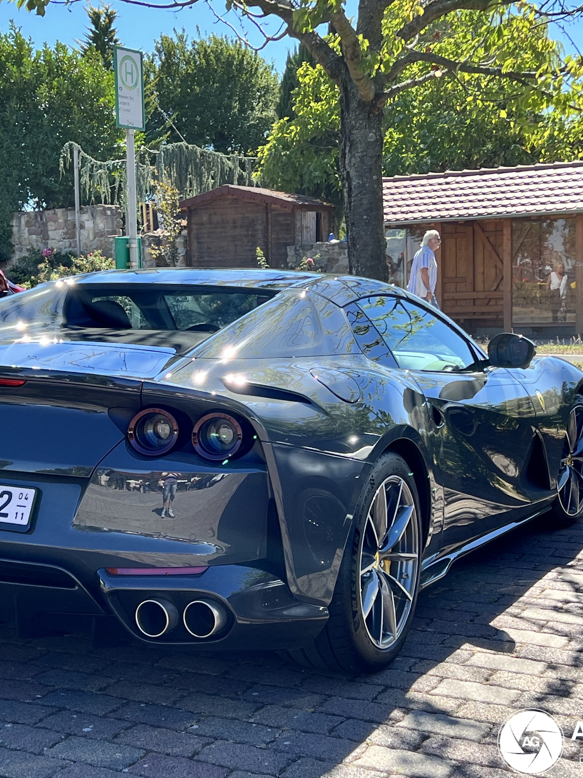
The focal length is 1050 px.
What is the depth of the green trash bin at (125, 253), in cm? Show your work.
Edges: (125, 236), (125, 269)
Real size ≈ 32.4 cm
Size in pixels = 269 − 236 = 33 px
Distance from the camera = focal length × real size ÷ size in pixels = 1050 × 32.4 ÷ 33 = 1030.9 cm
